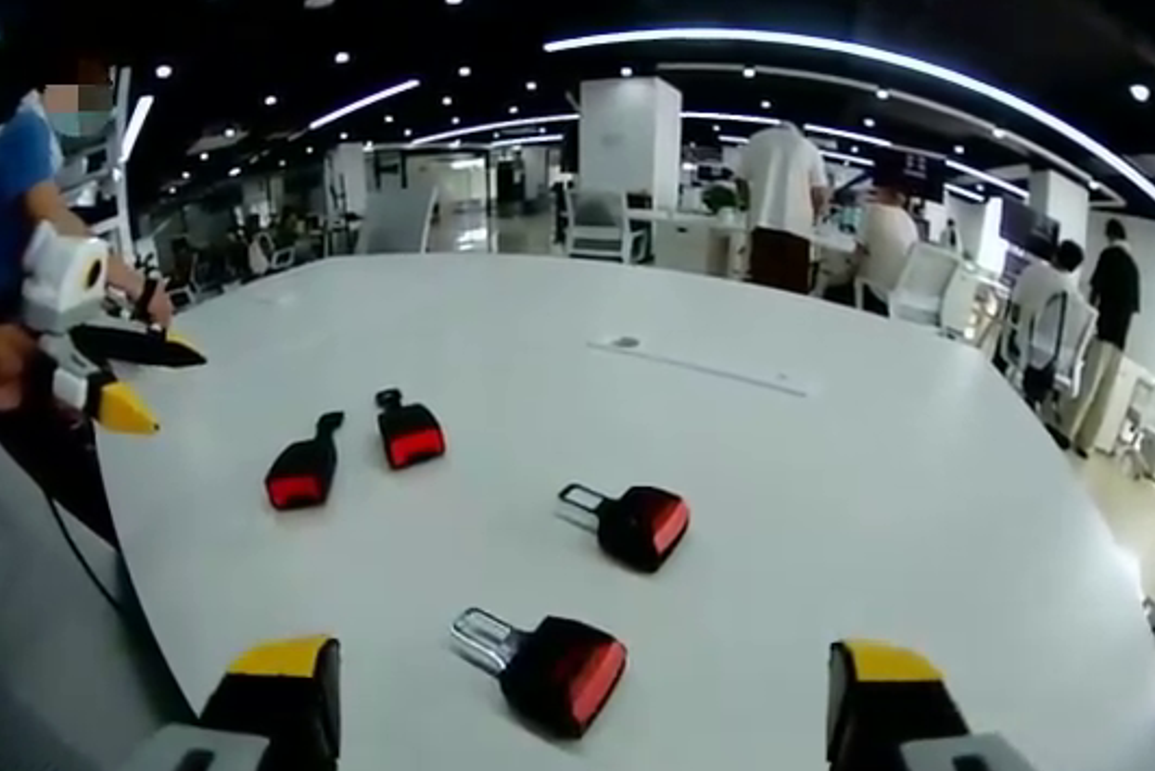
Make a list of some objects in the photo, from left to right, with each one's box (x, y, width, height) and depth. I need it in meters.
white office chair: [248, 232, 28, 44], 4.468 m
black red seat belt buckle: [265, 413, 78, 97], 0.306 m
white pillar: [323, 143, 46, 72], 5.229 m
white office chair: [356, 187, 80, 67], 1.563 m
black red seat belt buckle: [376, 389, 69, 80], 0.357 m
black red seat belt buckle: [452, 608, 175, 130], 0.184 m
white pillar: [521, 146, 28, 56], 5.699 m
black red seat belt buckle: [558, 484, 132, 89], 0.267 m
white office chair: [567, 189, 80, 76], 3.075 m
white pillar: [580, 78, 102, 130], 4.519 m
white office chair: [888, 243, 74, 87], 1.731 m

